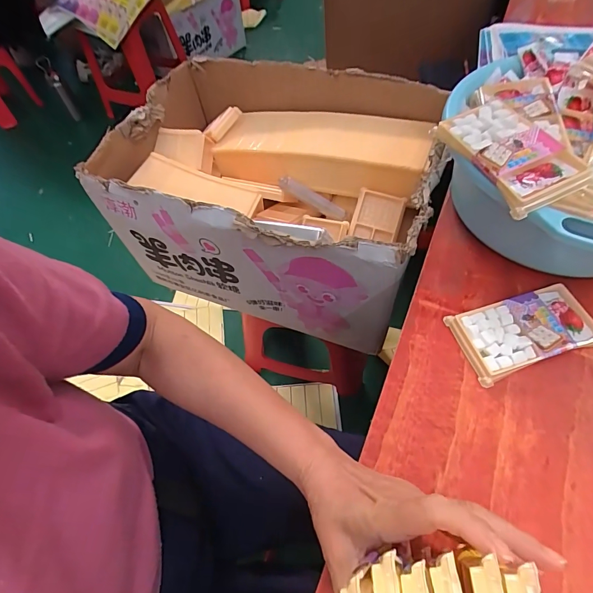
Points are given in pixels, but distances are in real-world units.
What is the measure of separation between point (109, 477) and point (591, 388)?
42.1cm

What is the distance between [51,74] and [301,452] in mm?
1735

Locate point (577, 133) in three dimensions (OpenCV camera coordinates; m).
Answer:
(0.282, -0.164, 0.368)

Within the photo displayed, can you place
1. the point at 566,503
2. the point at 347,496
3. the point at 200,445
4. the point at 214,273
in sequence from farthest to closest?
the point at 214,273
the point at 200,445
the point at 566,503
the point at 347,496

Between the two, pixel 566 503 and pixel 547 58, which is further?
pixel 547 58

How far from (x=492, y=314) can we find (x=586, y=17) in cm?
78.6

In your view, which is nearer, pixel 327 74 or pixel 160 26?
pixel 327 74

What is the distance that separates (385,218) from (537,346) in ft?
1.02

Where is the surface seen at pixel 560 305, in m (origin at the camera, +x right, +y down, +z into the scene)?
(0.273, 0.010, 0.380)

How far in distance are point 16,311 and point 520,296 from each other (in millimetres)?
430

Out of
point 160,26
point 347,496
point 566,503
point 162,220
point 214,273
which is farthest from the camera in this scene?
point 160,26

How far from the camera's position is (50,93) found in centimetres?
158.5

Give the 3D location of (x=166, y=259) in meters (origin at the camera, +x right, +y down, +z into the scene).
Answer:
(-0.232, -0.066, 0.657)

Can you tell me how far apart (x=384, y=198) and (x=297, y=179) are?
16.5 cm

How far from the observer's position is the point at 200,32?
4.793ft

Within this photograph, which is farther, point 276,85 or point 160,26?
point 160,26

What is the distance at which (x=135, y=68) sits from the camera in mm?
1391

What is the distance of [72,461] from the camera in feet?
0.72

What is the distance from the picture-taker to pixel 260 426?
30.5cm

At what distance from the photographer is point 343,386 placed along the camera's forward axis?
0.98 metres

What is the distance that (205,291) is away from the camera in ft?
2.37

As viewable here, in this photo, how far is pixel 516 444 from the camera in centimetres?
32.7

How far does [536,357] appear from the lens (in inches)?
13.91
